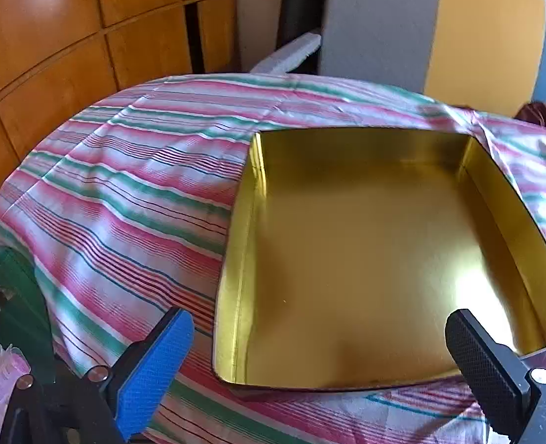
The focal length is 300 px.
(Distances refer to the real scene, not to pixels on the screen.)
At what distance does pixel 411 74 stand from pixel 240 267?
0.903 m

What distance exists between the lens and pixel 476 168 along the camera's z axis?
304 millimetres

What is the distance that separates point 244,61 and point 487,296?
4.831 ft

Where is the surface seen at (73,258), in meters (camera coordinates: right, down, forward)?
(-0.227, 0.040, 0.286)

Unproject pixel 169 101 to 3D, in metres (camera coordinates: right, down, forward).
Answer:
(-0.216, -0.238, 0.556)

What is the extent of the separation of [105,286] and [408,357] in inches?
11.21

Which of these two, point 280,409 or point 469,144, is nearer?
point 280,409

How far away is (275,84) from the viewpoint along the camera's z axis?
1.752 feet

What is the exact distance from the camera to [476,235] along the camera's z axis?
0.871 ft

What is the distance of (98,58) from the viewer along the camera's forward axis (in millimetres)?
671

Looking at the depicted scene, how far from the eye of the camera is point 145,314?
0.812ft

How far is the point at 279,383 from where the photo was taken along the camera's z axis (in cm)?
19.9

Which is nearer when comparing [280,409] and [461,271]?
[280,409]

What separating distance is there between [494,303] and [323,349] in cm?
16.2

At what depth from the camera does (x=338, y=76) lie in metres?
0.954

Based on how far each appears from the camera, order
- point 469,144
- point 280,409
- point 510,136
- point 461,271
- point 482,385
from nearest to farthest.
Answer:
point 482,385 → point 280,409 → point 461,271 → point 469,144 → point 510,136

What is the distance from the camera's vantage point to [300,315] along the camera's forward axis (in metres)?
0.235

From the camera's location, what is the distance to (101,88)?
726 millimetres

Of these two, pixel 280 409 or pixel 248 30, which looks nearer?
pixel 280 409

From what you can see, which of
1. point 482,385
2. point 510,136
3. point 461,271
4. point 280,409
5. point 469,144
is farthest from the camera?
point 510,136

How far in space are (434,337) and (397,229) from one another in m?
0.117

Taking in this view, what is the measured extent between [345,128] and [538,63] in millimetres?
886

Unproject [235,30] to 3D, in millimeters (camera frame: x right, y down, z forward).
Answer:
(-208, -896, 1223)
